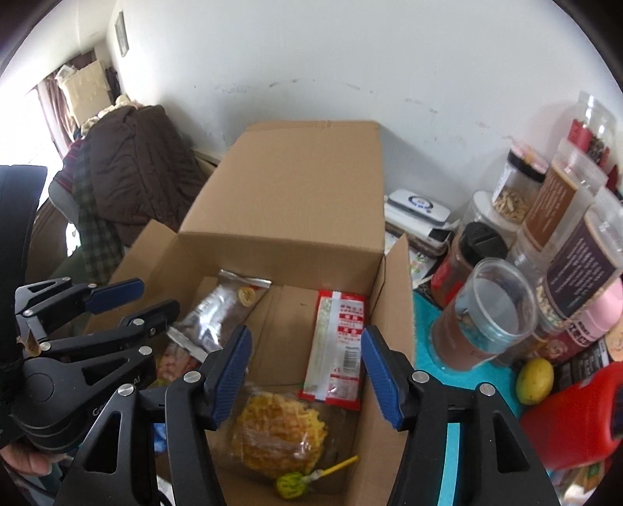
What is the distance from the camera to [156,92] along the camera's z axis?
2.676 ft

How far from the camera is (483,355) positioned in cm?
16.1

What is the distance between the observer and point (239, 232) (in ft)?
0.783

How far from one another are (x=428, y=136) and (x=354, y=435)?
1.253 feet

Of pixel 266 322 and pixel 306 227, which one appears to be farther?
pixel 266 322

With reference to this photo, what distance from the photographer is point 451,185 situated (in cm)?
29.9

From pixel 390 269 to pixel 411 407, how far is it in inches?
5.57

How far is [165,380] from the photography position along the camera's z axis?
198mm

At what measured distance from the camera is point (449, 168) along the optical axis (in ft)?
0.930

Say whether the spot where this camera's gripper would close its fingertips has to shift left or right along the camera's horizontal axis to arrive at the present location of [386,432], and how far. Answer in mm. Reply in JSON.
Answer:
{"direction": "right", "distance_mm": 46}

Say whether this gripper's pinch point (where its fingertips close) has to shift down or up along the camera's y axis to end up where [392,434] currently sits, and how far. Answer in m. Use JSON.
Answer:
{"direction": "down", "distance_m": 0.059}

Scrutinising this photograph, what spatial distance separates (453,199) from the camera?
31.0cm

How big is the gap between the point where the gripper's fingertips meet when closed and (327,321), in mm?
126

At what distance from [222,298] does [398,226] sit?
252 mm

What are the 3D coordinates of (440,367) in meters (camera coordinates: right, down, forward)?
(0.147, 0.112, 0.217)

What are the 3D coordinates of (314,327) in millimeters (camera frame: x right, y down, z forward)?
(8, 68, 261)

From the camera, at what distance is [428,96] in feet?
0.763

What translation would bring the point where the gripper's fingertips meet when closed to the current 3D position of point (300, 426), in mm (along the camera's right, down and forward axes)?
(-7, 104, 46)

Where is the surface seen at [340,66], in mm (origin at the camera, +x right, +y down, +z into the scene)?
(53, -321, 284)

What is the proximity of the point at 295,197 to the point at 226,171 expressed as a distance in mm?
119

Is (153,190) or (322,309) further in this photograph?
(153,190)

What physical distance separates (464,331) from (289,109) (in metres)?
0.491

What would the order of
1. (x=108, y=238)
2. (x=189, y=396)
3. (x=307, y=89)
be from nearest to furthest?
(x=189, y=396), (x=307, y=89), (x=108, y=238)

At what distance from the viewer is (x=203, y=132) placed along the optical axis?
745 mm

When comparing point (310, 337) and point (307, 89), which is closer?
point (310, 337)

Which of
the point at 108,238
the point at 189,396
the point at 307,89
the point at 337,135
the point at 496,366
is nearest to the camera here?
the point at 189,396

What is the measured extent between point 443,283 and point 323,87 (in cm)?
37.0
